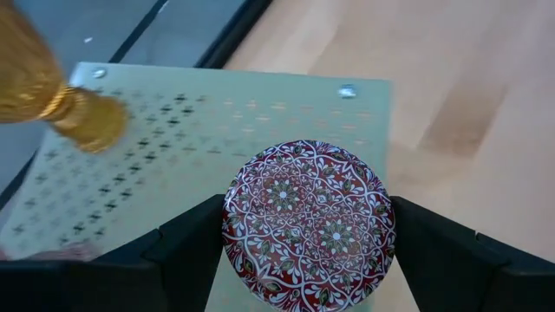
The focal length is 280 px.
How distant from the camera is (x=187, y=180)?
6.25 inches

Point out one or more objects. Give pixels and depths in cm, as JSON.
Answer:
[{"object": "red cup", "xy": [309, 226], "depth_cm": 9.5}]

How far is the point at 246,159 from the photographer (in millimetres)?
155

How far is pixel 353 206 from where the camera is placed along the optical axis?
9.7cm

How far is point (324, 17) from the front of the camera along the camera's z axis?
34.6 centimetres

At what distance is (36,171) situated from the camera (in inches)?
6.98

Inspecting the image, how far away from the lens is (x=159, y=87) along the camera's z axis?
177 mm

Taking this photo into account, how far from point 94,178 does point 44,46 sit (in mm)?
77

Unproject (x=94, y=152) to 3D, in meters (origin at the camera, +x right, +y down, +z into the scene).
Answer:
(-0.115, -0.004, 0.172)

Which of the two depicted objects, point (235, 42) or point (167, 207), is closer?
point (167, 207)

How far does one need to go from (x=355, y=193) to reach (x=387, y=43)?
28.0 cm

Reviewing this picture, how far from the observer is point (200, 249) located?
0.257ft

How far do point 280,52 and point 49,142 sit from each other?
9.85 inches

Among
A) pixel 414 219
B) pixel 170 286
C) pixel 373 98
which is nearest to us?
pixel 170 286

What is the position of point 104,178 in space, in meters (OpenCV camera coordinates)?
(-0.106, 0.012, 0.168)

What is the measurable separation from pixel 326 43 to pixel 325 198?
0.927 feet

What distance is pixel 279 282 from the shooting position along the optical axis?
0.294ft

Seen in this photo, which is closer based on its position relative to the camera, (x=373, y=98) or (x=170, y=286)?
(x=170, y=286)
